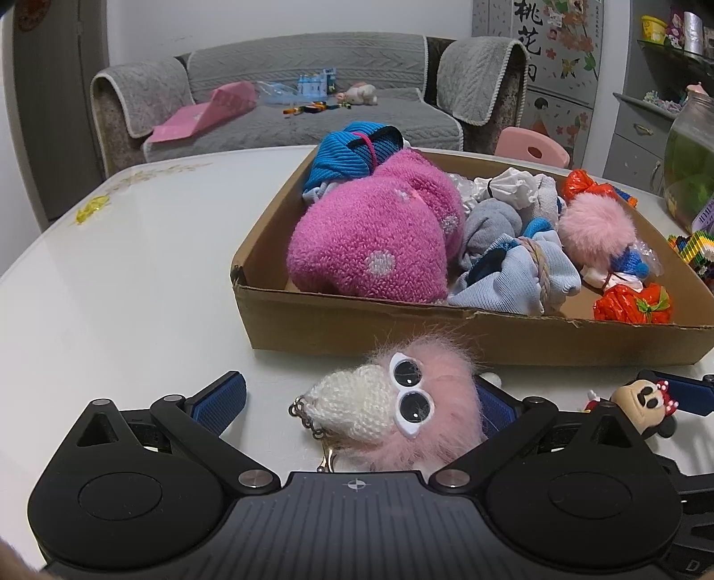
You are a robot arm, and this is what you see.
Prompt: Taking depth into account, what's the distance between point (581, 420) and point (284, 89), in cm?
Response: around 153.3 cm

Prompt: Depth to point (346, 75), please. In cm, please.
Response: around 127.5 cm

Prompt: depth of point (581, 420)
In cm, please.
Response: around 8.0 cm

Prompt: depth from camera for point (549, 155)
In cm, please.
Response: around 66.7 cm

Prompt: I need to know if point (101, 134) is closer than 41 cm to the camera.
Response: nope

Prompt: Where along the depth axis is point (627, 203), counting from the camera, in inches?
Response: around 9.8 in

